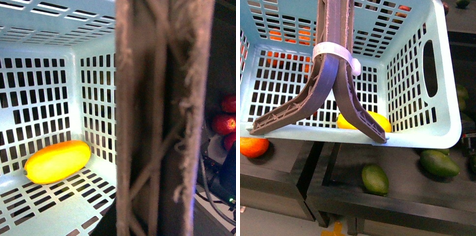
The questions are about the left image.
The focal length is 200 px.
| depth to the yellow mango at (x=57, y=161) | 12 inches |
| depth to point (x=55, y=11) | 6 inches |
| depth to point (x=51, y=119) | 13 inches |
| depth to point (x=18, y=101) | 11 inches |
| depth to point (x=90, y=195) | 11 inches |
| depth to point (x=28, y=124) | 12 inches |
